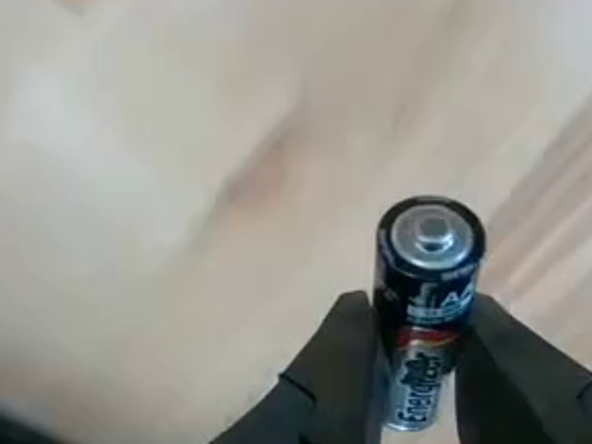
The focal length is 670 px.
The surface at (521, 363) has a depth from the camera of 7.8cm.
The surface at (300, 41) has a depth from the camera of 13.3cm.
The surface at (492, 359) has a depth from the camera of 7.8cm.
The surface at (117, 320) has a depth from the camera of 16.6cm.
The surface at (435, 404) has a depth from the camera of 10.3cm.
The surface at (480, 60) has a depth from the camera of 13.5cm.
